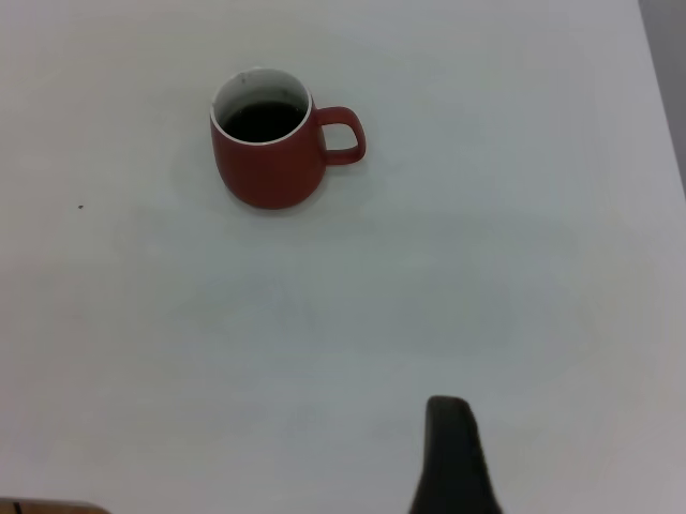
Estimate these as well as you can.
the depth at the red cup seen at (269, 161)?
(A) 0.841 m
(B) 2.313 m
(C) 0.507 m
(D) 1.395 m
C
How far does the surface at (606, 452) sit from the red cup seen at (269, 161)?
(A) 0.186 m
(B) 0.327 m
B
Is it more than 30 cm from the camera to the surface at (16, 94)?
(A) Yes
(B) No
A
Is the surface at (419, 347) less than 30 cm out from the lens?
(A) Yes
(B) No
B
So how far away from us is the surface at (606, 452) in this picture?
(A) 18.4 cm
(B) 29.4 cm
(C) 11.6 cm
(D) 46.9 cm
D
